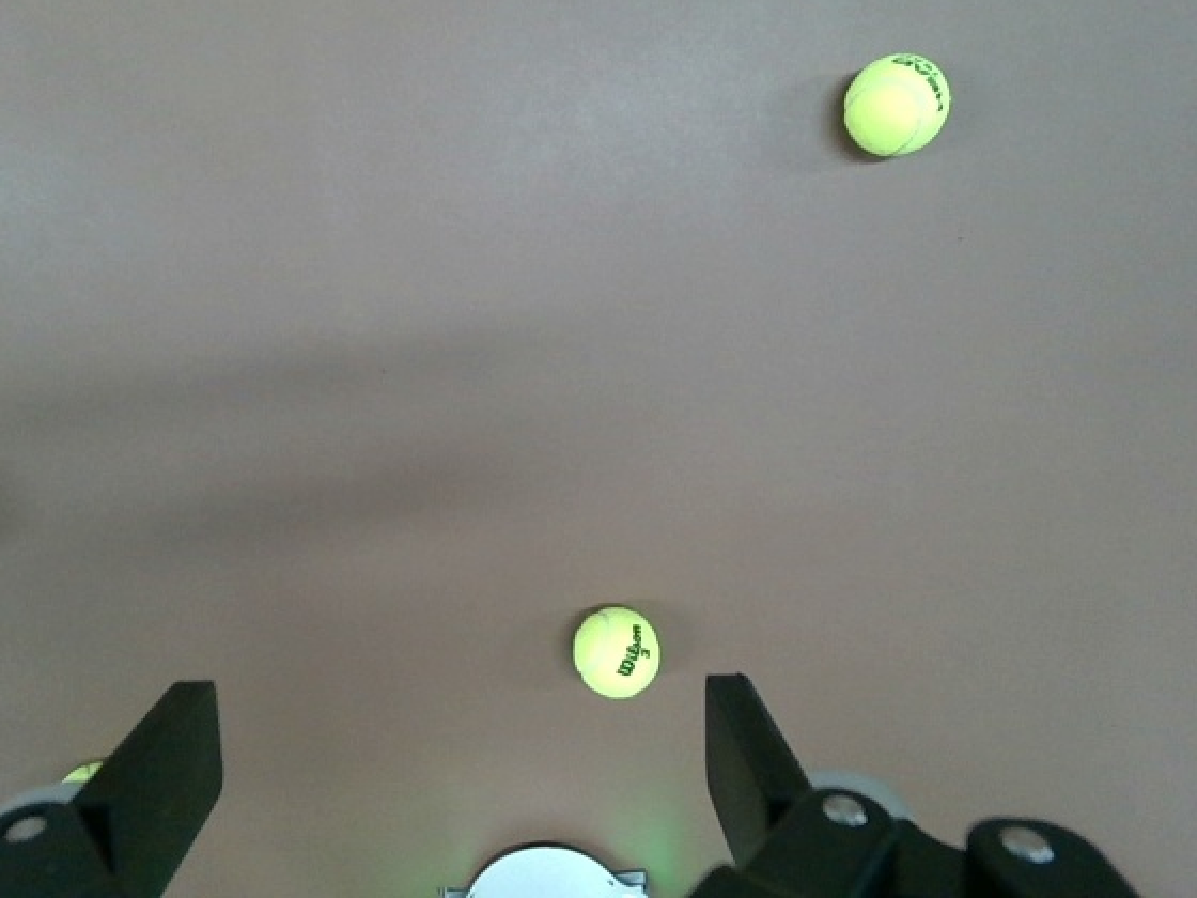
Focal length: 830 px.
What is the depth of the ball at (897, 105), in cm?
56.2
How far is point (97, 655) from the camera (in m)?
0.70
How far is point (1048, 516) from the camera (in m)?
0.67
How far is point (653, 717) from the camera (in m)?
0.71
